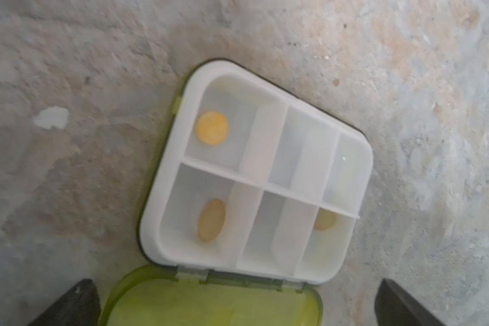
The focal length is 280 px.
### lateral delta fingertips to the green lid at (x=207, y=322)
Just about 1.1 centimetres to the left.

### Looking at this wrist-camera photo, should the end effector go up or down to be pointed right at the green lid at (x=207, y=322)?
Shift down, then it points at the green lid at (x=207, y=322).

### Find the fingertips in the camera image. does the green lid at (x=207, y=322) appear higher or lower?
The green lid at (x=207, y=322) is lower in the camera image.

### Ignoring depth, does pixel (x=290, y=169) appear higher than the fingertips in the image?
Yes.

